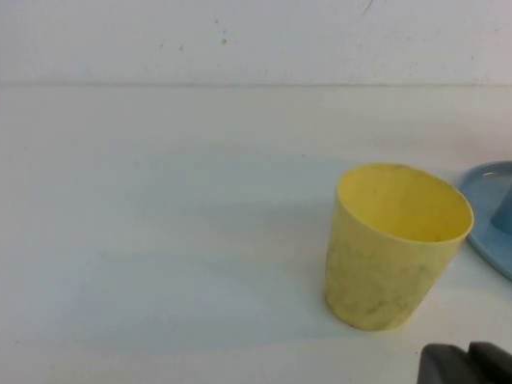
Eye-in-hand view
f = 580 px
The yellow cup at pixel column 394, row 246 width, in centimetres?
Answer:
7.3 centimetres.
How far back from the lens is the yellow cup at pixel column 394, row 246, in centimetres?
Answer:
31.5 centimetres.
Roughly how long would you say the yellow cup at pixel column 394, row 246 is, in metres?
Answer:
0.106 metres.
